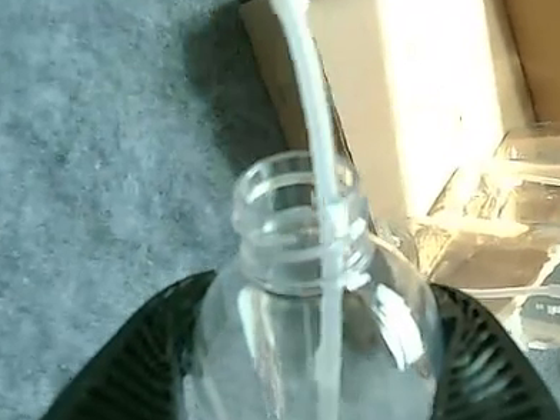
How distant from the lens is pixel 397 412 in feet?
0.361

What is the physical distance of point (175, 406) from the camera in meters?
0.097

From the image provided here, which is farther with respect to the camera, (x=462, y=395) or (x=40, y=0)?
(x=40, y=0)

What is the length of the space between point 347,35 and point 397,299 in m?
0.170

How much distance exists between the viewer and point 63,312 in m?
0.204

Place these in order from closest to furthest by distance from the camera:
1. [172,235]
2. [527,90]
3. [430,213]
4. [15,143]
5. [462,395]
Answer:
[462,395]
[15,143]
[172,235]
[430,213]
[527,90]

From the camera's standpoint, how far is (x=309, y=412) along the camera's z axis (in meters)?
0.112

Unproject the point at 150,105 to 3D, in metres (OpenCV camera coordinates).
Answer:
(-0.042, -0.035, 0.216)

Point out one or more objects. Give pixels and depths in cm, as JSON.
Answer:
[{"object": "open bottle", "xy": [295, 403], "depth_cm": 11.2}]

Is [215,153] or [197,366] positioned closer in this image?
[197,366]

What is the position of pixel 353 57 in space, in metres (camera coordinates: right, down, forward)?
(0.030, -0.062, 0.258)

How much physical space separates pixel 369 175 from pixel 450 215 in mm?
46

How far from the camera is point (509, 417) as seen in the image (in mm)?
89

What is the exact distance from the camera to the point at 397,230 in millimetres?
270

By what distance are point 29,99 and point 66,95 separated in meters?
0.011

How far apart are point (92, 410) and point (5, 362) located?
118 millimetres

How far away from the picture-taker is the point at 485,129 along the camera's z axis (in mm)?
302

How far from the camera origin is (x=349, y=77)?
0.843 ft
